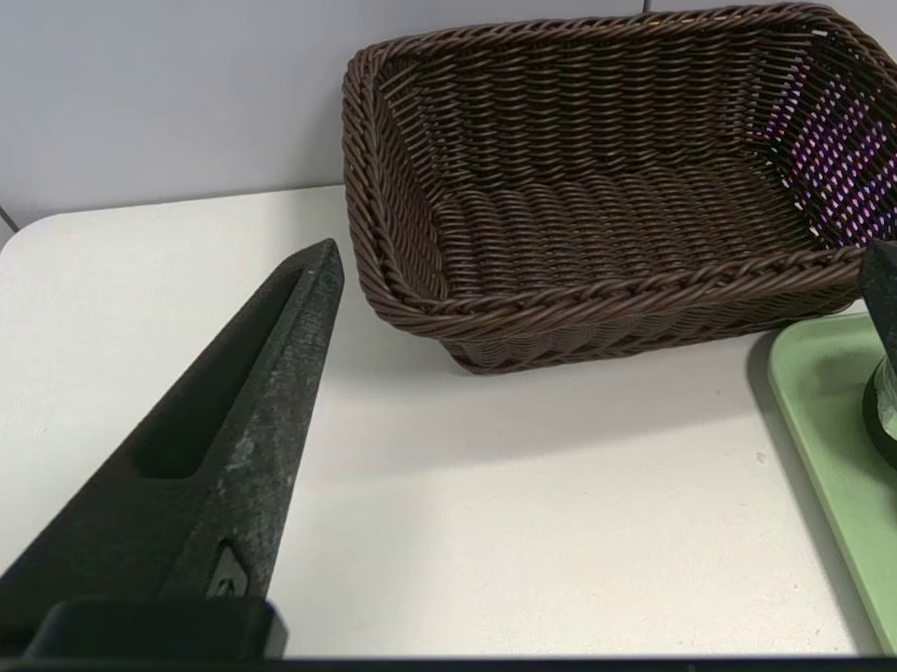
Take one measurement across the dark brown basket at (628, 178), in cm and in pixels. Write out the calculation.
Real span ≈ 18.9 cm
Edges: (648, 14), (691, 342)
Span in pixels = √((691 - 648)² + (342 - 14)²) = 331 px
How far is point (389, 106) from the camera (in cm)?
38.5
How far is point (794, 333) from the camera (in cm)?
37.6
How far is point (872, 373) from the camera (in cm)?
34.7
